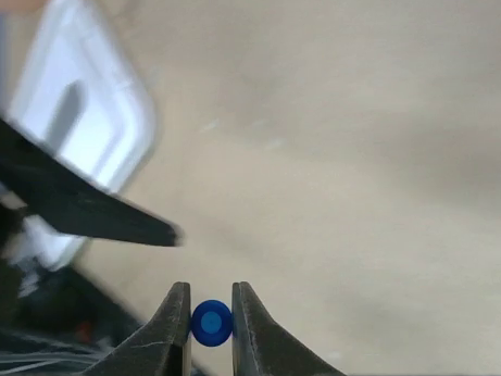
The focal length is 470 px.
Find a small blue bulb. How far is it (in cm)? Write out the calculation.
Location: (210, 323)
Endpoints: (211, 300), (211, 346)
Span in the image = 346 - 300 = 46 px
Physical span ≈ 1.2 cm
Depth = focal length · physical span / span in the image = 470 · 1.2 / 46 = 12.3 cm
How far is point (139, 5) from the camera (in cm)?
43.5
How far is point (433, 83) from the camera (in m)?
0.27
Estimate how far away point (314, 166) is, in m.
0.34
